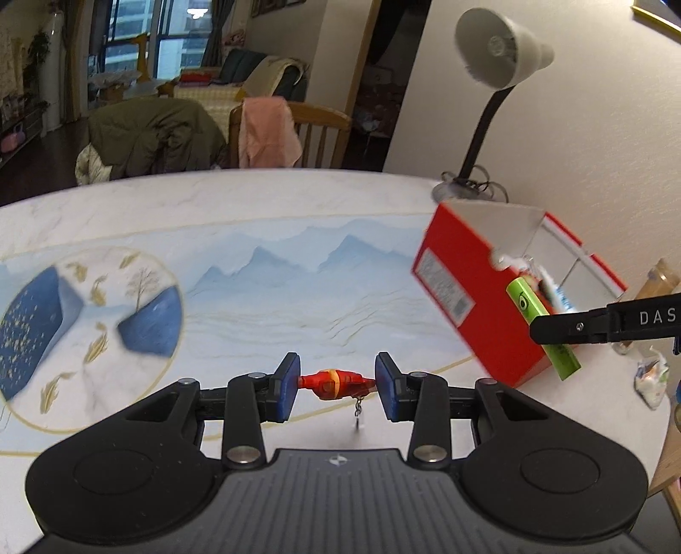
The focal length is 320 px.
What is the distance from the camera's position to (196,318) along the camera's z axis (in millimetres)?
299

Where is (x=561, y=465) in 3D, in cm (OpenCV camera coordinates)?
(4.7, 3.8, 4.6)

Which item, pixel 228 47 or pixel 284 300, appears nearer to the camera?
pixel 284 300

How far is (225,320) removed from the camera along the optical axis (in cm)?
30.6

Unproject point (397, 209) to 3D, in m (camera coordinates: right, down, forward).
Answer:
(0.111, -0.137, 0.572)

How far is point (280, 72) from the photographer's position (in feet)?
5.555

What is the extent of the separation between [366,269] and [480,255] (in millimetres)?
152

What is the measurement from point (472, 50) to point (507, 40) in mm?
70

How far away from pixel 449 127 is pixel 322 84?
129.7 cm

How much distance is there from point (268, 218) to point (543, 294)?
0.431m

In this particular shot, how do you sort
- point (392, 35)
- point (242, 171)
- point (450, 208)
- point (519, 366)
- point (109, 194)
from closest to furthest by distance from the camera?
1. point (519, 366)
2. point (450, 208)
3. point (109, 194)
4. point (242, 171)
5. point (392, 35)

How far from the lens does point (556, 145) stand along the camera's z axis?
606 millimetres

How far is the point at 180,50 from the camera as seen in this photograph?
324.9cm

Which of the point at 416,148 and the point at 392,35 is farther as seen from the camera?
the point at 392,35

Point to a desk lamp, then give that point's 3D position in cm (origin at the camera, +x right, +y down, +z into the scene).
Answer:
[497, 77], at (25.5, -32.9, 38.3)

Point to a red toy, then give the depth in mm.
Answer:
(334, 383), 136 mm

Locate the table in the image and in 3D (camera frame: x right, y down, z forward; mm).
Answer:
(264, 298), at (-79, 16, 341)

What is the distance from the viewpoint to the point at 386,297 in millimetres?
382

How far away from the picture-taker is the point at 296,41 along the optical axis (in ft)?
6.135

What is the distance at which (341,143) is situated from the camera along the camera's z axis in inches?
45.21
